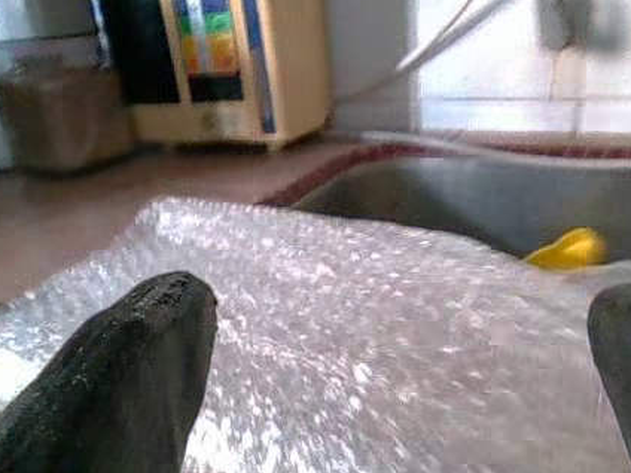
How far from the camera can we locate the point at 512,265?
284 millimetres

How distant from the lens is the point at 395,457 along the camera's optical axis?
0.661 feet

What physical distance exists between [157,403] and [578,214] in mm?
605

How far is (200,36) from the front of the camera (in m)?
0.655

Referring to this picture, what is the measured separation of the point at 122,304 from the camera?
8.5 cm

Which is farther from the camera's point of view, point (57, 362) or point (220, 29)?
point (220, 29)

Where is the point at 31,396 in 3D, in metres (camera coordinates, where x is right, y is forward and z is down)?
(-0.031, 0.066, 0.018)

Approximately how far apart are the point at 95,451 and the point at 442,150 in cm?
63.1

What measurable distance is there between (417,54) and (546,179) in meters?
0.225

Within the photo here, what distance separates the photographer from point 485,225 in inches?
26.04

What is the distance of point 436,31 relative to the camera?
69.7 centimetres

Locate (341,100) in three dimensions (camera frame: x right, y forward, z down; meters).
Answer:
(0.035, 0.788, -0.178)

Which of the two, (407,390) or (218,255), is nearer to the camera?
(407,390)

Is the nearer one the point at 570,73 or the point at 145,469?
the point at 145,469

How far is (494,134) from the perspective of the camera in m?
0.690

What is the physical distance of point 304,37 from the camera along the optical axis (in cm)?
67.7

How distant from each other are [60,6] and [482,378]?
0.643 m

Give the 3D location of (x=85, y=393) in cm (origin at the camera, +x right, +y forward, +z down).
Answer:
(-2.5, 6.5, 1.7)

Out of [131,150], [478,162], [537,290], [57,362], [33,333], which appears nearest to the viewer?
[57,362]

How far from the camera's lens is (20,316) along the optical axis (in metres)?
0.334

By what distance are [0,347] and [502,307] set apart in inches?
10.00

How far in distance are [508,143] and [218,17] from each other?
1.109ft

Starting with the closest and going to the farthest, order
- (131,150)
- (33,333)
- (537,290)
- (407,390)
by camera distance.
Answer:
(407,390), (537,290), (33,333), (131,150)
